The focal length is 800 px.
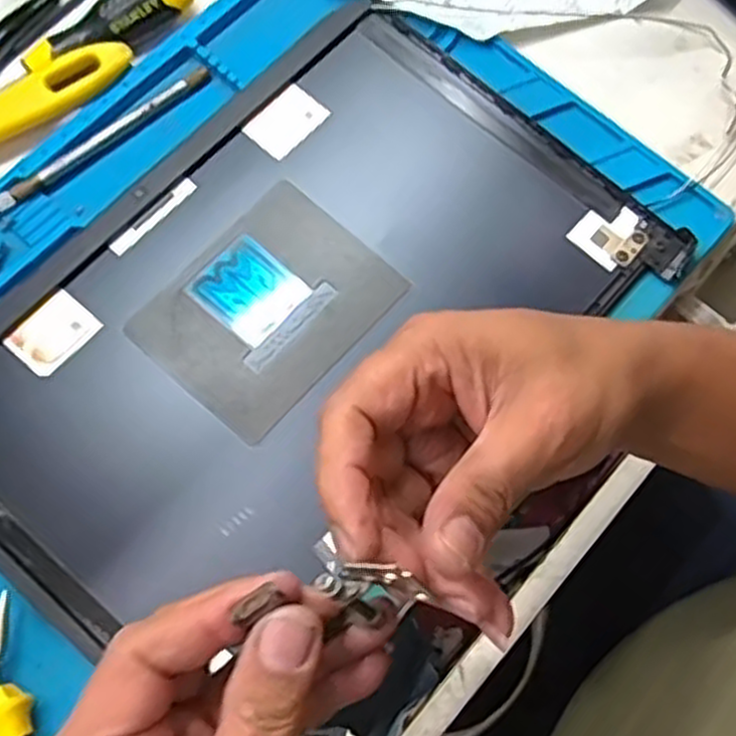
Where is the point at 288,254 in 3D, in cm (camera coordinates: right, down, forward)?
(-4.0, -6.0, 44.4)

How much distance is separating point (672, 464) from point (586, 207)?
166mm

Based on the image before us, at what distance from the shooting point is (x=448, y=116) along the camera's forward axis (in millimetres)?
465

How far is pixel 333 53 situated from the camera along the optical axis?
19.05 inches

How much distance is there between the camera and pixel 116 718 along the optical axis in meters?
0.243

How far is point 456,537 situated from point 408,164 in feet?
0.922

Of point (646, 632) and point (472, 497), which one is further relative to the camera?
point (646, 632)

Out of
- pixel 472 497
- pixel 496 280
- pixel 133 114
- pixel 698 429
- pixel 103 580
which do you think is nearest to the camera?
pixel 472 497

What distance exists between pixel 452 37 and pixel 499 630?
36.0 centimetres

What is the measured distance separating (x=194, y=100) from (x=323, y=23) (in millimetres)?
89

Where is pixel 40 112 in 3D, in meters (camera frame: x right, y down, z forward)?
(-0.179, -0.142, 0.484)

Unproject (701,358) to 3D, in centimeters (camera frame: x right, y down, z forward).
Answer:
(13.4, -0.4, 30.4)

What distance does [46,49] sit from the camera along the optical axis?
1.610 ft

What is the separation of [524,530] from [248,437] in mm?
177

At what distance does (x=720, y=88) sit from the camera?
1.519ft

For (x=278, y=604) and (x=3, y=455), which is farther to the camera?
(x=3, y=455)

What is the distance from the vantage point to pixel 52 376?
433mm

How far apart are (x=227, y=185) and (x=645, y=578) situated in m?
0.389

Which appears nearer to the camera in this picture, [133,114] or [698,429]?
[698,429]

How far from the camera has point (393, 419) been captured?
0.865 ft

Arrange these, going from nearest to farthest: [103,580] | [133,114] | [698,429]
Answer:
[698,429] < [103,580] < [133,114]

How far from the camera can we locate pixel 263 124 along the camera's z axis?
47.1cm

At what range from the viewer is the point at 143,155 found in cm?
47.8
